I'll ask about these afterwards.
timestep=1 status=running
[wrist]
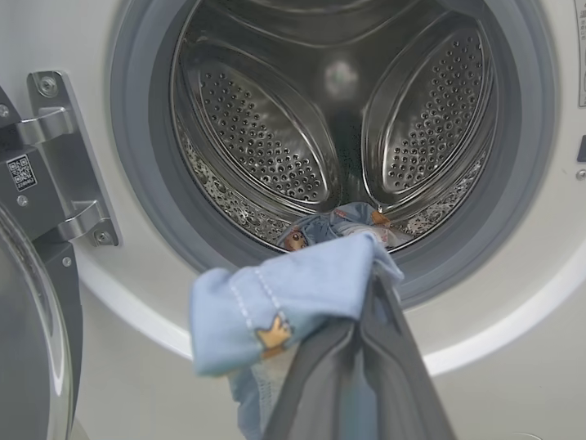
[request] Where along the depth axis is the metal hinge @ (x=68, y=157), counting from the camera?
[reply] 31.6 centimetres
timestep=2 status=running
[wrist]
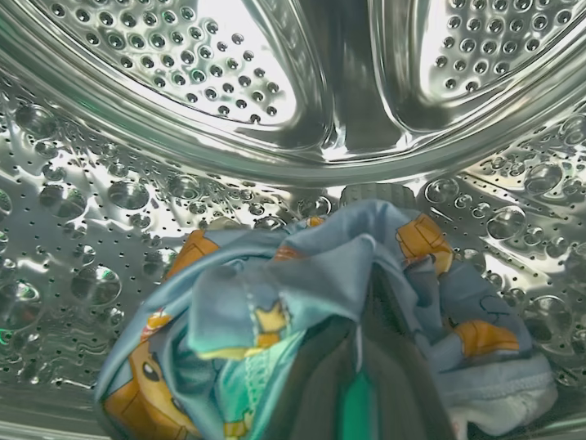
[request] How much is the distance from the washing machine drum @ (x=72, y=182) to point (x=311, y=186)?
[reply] 16.6 centimetres
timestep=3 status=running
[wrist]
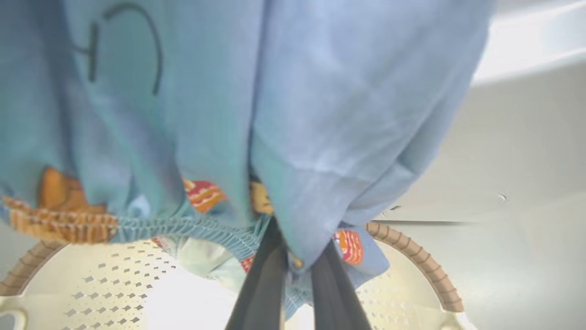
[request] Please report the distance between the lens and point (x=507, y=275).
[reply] 35.4 centimetres
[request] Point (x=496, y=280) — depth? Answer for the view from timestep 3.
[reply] 34.4 centimetres
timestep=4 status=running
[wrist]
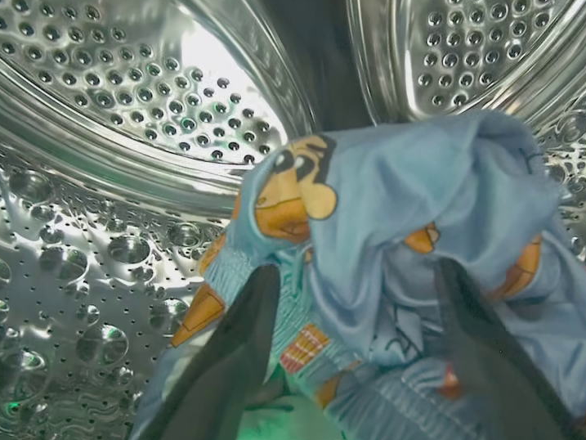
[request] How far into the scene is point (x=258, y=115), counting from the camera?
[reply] 30.1 centimetres
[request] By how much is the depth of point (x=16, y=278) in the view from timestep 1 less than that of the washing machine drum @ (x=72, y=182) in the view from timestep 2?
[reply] 8.5 centimetres
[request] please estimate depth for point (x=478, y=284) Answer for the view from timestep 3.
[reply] 33.1 centimetres
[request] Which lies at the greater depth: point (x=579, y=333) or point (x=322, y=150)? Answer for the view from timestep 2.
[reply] Point (x=322, y=150)
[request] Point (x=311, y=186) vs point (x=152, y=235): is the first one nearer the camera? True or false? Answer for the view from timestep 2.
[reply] False
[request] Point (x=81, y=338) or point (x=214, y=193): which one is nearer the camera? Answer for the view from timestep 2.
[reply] Point (x=81, y=338)
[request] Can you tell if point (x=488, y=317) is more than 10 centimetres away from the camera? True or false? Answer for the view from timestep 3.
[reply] True
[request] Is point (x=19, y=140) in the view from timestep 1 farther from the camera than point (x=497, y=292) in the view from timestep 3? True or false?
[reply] False
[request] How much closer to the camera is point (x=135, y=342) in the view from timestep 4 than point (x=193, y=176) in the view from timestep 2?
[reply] 7.8 centimetres
